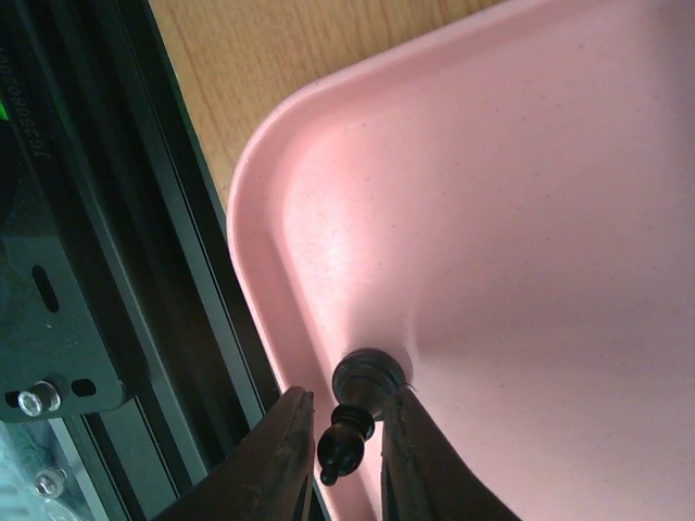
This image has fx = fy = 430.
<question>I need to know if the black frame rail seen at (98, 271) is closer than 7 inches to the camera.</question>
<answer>yep</answer>
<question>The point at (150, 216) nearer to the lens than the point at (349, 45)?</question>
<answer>nope</answer>
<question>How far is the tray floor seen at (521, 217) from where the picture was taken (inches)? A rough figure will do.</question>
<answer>It's 4 inches away.</answer>
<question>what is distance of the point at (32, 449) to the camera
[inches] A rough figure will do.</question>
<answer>Around 7 inches.</answer>
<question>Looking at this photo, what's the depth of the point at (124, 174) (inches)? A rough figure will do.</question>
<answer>It's about 5 inches away.</answer>
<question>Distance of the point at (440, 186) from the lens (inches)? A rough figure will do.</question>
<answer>Estimated at 4 inches.</answer>
